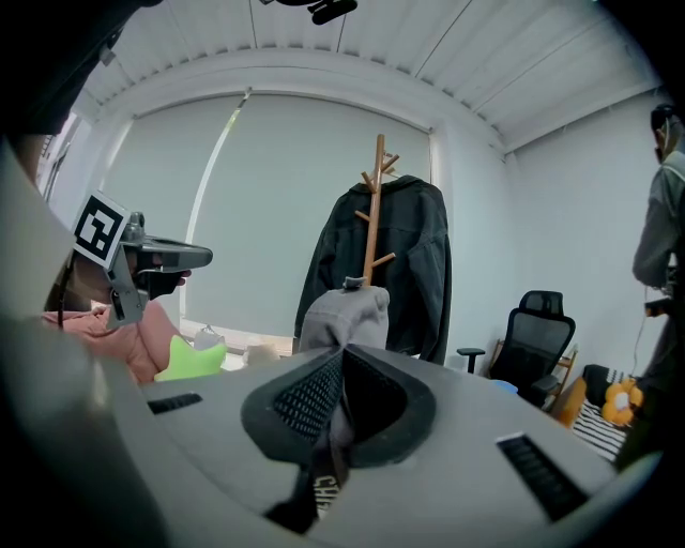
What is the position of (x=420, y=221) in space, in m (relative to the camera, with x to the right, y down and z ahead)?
(0.266, -0.170, 0.527)

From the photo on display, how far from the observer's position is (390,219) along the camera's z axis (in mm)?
586

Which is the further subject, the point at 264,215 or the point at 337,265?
the point at 264,215

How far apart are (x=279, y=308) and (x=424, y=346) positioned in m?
0.92

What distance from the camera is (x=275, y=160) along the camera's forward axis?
1.04 metres

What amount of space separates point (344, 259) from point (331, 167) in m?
0.87

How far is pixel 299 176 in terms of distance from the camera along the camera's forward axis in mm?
1076

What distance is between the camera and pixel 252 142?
3.280ft

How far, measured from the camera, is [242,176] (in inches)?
39.19

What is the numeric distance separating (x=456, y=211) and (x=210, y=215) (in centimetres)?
185.2

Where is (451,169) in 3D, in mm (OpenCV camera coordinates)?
(894, -835, 1087)

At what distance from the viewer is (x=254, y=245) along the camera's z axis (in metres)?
1.02

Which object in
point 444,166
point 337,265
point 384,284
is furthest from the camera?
point 444,166

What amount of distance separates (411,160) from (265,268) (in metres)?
1.54

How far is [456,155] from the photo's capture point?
3.619ft

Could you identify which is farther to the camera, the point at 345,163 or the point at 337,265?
the point at 345,163

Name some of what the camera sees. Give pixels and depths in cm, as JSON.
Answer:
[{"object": "grey cap", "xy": [345, 313], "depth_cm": 11.8}]

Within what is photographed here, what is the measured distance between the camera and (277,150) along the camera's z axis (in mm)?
1041
